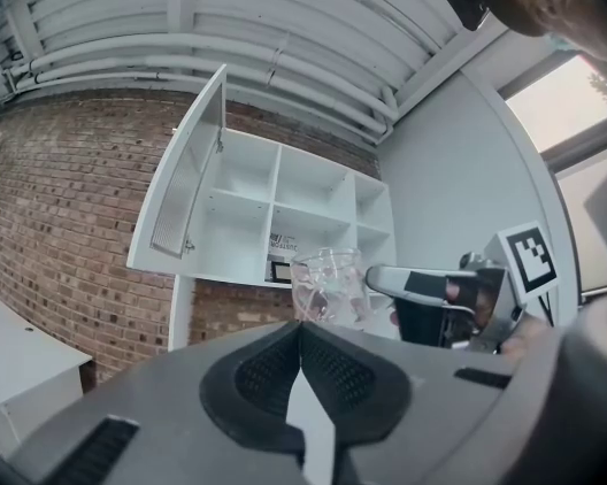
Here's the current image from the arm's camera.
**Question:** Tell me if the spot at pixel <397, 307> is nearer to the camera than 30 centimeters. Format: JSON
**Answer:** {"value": true}

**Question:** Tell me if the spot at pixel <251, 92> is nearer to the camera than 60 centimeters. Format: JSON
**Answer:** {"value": false}

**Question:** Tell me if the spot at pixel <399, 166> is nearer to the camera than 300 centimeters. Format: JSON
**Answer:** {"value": true}

